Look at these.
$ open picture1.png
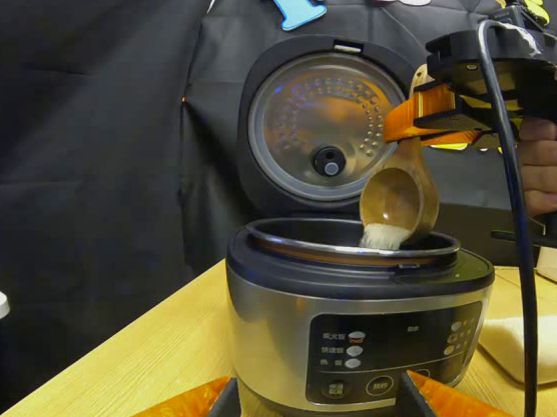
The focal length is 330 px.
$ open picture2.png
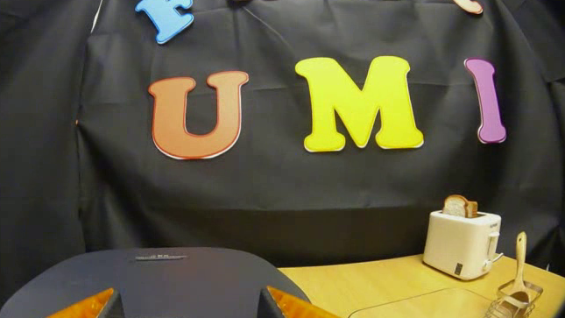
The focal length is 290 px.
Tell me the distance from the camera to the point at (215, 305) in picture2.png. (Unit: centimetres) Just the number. 14.5
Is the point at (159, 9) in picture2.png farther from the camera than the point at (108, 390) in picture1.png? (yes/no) yes
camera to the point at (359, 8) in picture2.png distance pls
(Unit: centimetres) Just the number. 73.2
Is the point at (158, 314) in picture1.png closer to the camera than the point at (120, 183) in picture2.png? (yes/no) yes
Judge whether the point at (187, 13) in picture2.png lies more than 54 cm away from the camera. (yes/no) yes
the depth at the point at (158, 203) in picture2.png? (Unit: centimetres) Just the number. 67.2
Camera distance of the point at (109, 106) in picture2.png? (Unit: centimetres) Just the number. 70.7
